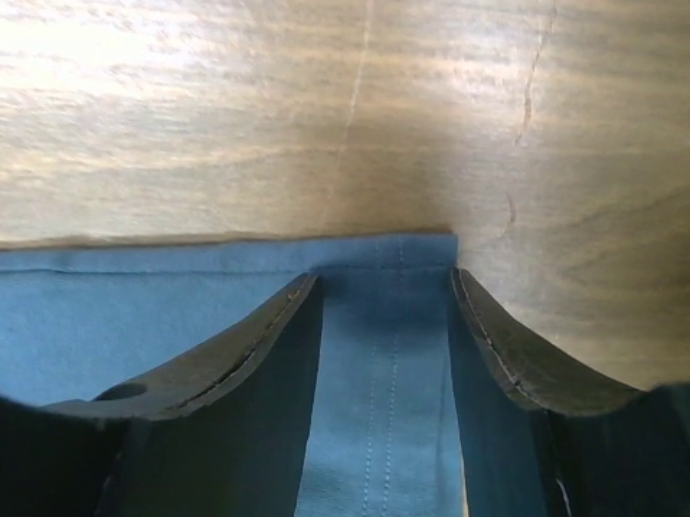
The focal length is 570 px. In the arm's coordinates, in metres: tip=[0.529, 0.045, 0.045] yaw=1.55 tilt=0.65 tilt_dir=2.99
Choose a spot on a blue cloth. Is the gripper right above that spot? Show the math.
Blue cloth: pixel (43, 327)
Spot straight below the gripper: (381, 270)
Offset right in the picture ≈ -0.095 m
Offset up in the picture ≈ -0.014 m
Picture right, in the arm's axes = (cos(yaw), sin(yaw)) = (cos(1.55), sin(1.55)) = (0.021, 1.000)
Picture up, in the arm's axes = (-sin(yaw), cos(yaw)) = (-1.000, 0.021)
Move = offset right × picture right + offset up × picture up = -0.095 × (0.021, 1.000) + (-0.014) × (-1.000, 0.021) = (0.012, -0.095) m
Goal = tip + move = (0.529, 0.045) + (0.012, -0.095) = (0.541, -0.050) m
Length of the move = √(0.012² + (-0.095)²) = 0.096 m
Lined up (within 0.02 m)? 0.096 ≥ 0.02, so no
